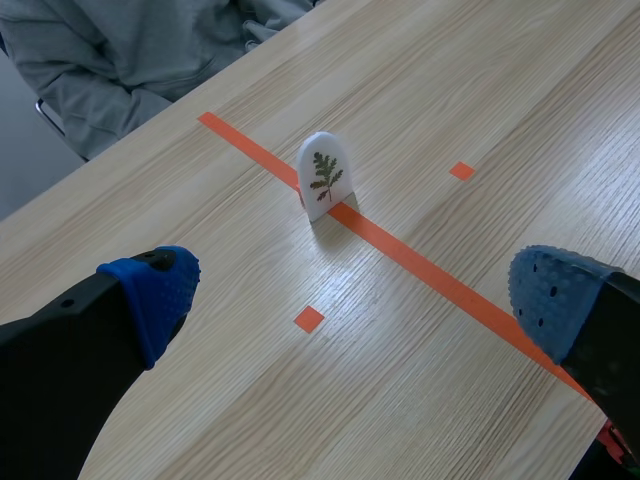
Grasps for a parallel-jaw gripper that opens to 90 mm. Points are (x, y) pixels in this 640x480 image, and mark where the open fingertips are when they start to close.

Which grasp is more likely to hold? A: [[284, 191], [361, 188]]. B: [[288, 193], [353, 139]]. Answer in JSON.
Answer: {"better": "B", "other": "slips"}

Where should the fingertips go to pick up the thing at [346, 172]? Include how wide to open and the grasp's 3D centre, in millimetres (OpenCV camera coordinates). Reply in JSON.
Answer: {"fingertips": [[284, 184], [354, 144]], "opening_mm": 70, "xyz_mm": [-3, -72, 336]}

